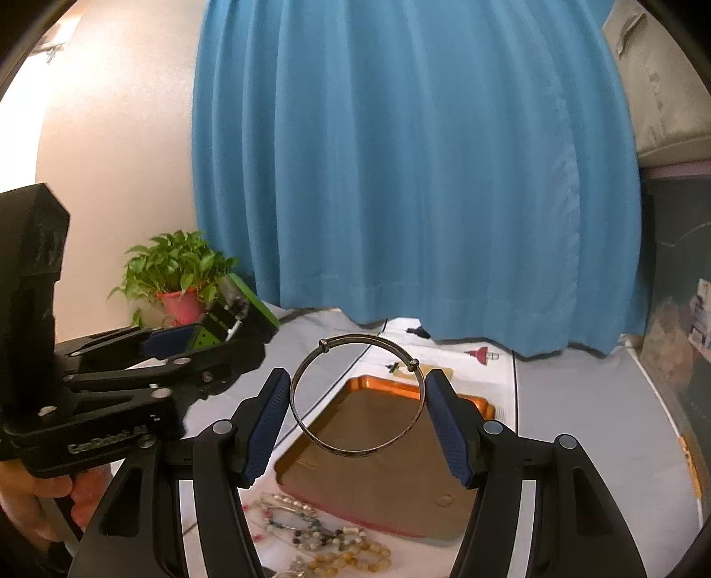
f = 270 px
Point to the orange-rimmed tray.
<382, 467>

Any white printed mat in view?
Yes.

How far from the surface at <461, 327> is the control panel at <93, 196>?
I can't tell, because I don't see any control panel.

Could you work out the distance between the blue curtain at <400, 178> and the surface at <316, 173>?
Approximately 22.5 cm.

